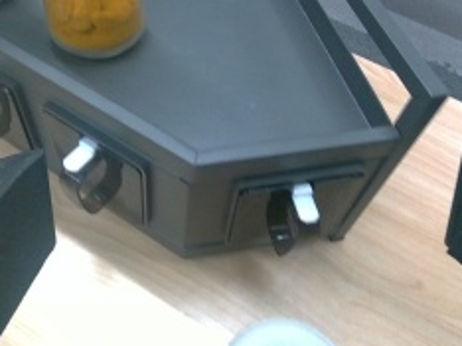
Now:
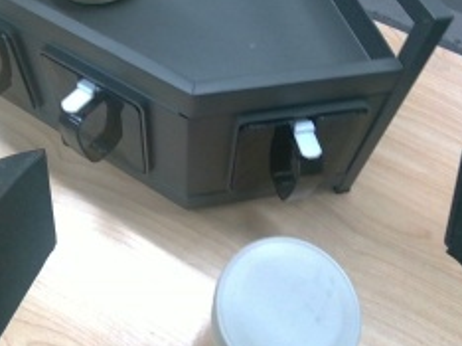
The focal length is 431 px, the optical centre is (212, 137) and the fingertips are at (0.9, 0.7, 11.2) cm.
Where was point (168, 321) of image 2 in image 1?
out of view
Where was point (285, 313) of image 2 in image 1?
out of view
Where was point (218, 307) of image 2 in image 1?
out of view
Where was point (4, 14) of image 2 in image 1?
[7, 69]
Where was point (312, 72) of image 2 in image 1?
[312, 141]
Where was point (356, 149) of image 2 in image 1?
[351, 204]
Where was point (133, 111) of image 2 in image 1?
[134, 172]
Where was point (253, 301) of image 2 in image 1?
out of view
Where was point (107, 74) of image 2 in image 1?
[109, 135]
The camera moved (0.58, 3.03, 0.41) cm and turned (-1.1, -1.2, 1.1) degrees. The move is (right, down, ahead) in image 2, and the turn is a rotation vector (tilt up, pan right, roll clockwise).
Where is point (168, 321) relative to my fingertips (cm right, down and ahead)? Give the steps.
Match in image 1: out of view, so can't triangulate
Depth by eye: about 27.1 cm
Right of the camera = (x - centre x) * depth / focal length = (168 - 212) * 27.1 / 431 = -2.8 cm
Down from the camera = (y - centre y) * depth / focal length = (321 - 137) * 27.1 / 431 = 11.6 cm
Offset = (right, down, depth) - fingertips = (-2.8, 11.6, 27.1) - (0.9, 0.7, 11.2) = (-3.7, 10.9, 15.9) cm
Is that point where the fingertips would close? no
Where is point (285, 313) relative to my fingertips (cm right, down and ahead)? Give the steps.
Match in image 1: out of view, so can't triangulate
Depth by eye: about 15.3 cm
Right of the camera = (x - centre x) * depth / focal length = (285 - 212) * 15.3 / 431 = 2.6 cm
Down from the camera = (y - centre y) * depth / focal length = (313 - 137) * 15.3 / 431 = 6.2 cm
Offset = (right, down, depth) - fingertips = (2.6, 6.2, 15.3) - (0.9, 0.7, 11.2) = (1.7, 5.5, 4.1) cm
Is that point where the fingertips would close? no
